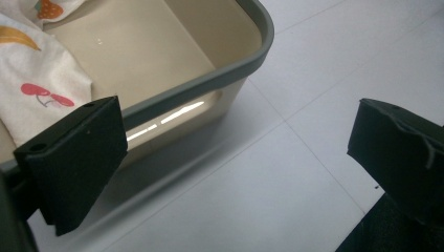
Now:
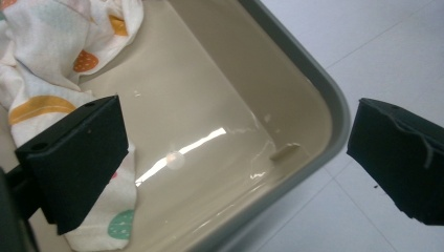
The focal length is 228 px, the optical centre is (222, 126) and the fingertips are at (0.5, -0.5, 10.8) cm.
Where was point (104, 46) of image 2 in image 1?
out of view
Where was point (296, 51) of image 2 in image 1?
out of view
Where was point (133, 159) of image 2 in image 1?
[89, 91]
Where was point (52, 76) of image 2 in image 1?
[11, 11]
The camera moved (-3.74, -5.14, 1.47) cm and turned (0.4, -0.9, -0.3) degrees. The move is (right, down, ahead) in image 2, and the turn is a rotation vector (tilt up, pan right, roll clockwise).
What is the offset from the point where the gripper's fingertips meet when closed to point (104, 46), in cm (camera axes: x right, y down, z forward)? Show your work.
Same point in image 1: out of view, so can't triangulate
Estimated depth: about 21.3 cm
Right of the camera = (x - centre x) * depth / focal length = (104 - 222) * 21.3 / 228 = -11.0 cm
Down from the camera = (y - centre y) * depth / focal length = (46 - 126) * 21.3 / 228 = -7.5 cm
Offset = (right, down, depth) - fingertips = (-11.0, -7.5, 21.3) - (0.5, -0.5, 10.8) = (-11.5, -7.0, 10.5) cm
Between the fingers? no
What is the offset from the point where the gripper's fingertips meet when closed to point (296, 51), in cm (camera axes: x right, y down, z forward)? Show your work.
Same point in image 1: out of view, so can't triangulate
Estimated depth: about 14.9 cm
Right of the camera = (x - centre x) * depth / focal length = (296 - 222) * 14.9 / 228 = 4.8 cm
Down from the camera = (y - centre y) * depth / focal length = (51 - 126) * 14.9 / 228 = -4.9 cm
Offset = (right, down, depth) - fingertips = (4.8, -4.9, 14.9) - (0.5, -0.5, 10.8) = (4.3, -4.4, 4.1) cm
Between the fingers? no
